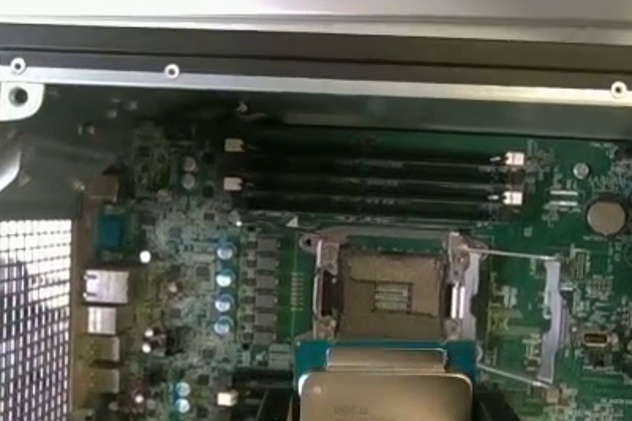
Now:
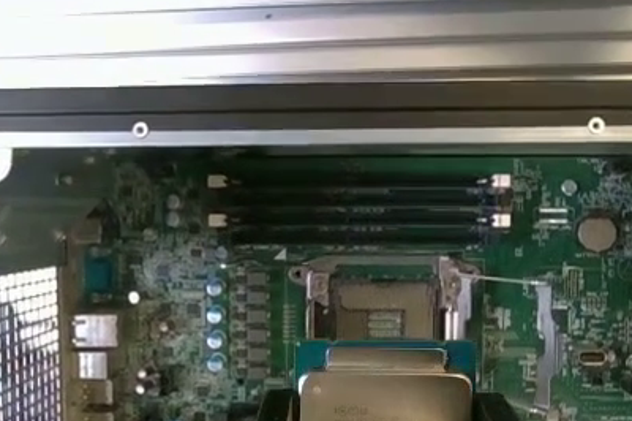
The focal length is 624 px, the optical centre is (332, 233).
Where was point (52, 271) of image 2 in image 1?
[68, 224]
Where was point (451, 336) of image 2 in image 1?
[457, 312]
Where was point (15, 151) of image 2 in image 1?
[46, 87]
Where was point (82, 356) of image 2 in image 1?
[92, 311]
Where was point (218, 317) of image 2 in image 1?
[228, 281]
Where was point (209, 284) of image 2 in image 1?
[220, 247]
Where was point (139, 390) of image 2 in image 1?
[145, 349]
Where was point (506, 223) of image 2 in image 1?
[517, 202]
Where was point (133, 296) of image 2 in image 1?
[145, 255]
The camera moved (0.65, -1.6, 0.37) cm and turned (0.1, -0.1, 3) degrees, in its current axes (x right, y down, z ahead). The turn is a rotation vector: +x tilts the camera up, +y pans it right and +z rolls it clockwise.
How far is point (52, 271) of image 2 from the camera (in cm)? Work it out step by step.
Match in image 1: (68, 224)
Lens distortion: small
With the camera's turn undone = (68, 224) rotated by (-0.1, 0.1, -3) degrees = (69, 239)
Parallax in y = 239 - 271 = -32 px
Pixels from centre = 239 - 233 = 6 px
Depth = (focal length · move down - pixels from centre · move ahead) / parallax = (624 · (-1.6) - 6 · 0.37) / (-32) = (-998.4 - 2.22) / (-32) = -1000.62 / (-32) = 31.3 cm
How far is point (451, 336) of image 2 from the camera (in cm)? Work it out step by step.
Match in image 1: (457, 312)
Lens distortion: small
With the camera's turn undone = (457, 312) rotated by (-0.1, 0.1, -3) degrees = (462, 306)
Parallax in y = 306 - 336 = -30 px
Pixels from centre = 306 - 233 = 73 px
Depth = (focal length · move down - pixels from centre · move ahead) / parallax = (624 · (-1.6) - 73 · 0.37) / (-30) = (-998.4 - 27.01) / (-30) = -1025.41 / (-30) = 34.2 cm
